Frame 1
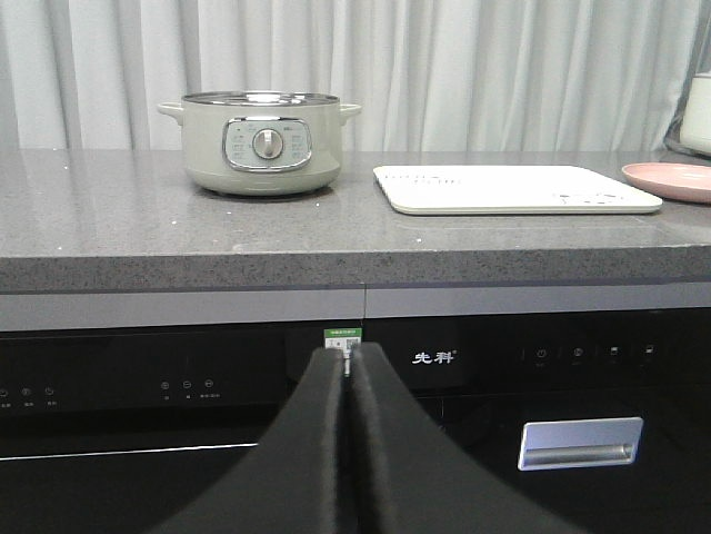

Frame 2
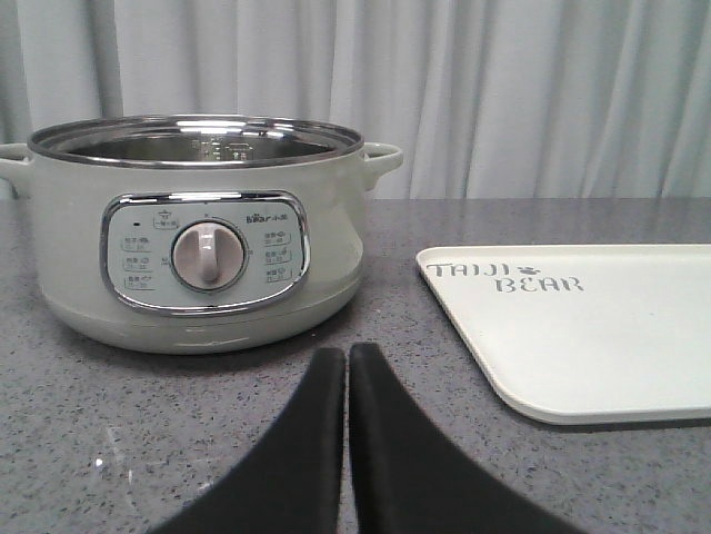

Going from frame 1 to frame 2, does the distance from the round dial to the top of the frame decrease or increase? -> increase
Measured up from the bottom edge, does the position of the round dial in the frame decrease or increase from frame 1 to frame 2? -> decrease
